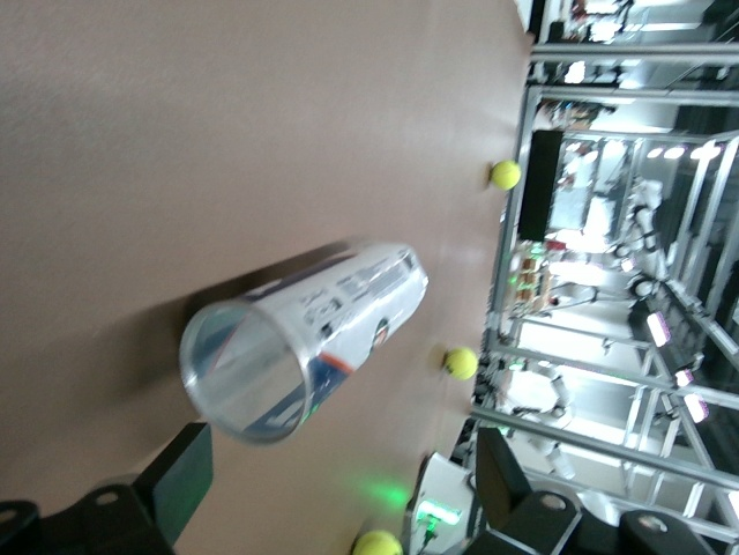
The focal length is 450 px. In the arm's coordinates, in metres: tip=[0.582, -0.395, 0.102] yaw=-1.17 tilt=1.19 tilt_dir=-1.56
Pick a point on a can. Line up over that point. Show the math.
Can: pixel (266, 353)
Going straight down, the gripper lands at: (131, 380)
Gap right in the picture ≈ 0.055 m
Gap up in the picture ≈ -0.012 m, after correcting for the viewing angle (in raw pixels, the point is above the landing spot)
Picture right, in the arm's axes = (cos(yaw), sin(yaw)) = (cos(-1.17), sin(-1.17)) = (0.390, -0.921)
Picture up, in the arm's axes = (-sin(yaw), cos(yaw)) = (0.921, 0.390)
Move = gap right × picture right + gap up × picture up = 0.055 × (0.390, -0.921) + (-0.012) × (0.921, 0.390) = (0.010, -0.055) m
New position = tip + move = (0.582, -0.395) + (0.010, -0.055) = (0.592, -0.450) m
Distance to move = √(0.010² + (-0.055)²) = 0.056 m
Lined up before the move (within 0.02 m)? 0.056 ≥ 0.02, so no
